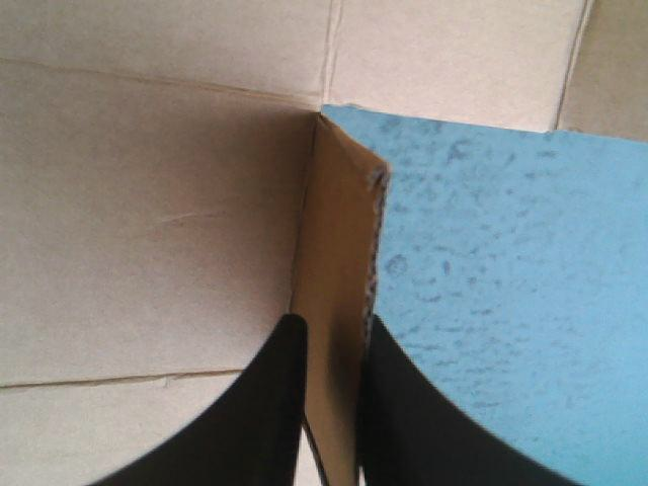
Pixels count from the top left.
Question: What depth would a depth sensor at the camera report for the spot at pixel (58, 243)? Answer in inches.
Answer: Its depth is about 5.9 in.

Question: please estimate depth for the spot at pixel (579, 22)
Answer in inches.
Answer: The spot at pixel (579, 22) sits about 7.5 in away.

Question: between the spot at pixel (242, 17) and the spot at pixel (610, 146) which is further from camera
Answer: Looks like the spot at pixel (610, 146).

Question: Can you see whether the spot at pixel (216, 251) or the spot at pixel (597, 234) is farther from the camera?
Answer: Farther: the spot at pixel (597, 234)

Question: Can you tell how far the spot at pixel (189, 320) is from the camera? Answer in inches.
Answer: About 6.9 in.

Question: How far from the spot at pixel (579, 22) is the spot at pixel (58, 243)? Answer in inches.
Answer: It comes to 7.8 in.

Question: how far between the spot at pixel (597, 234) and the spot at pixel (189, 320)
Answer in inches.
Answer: approx 7.3 in

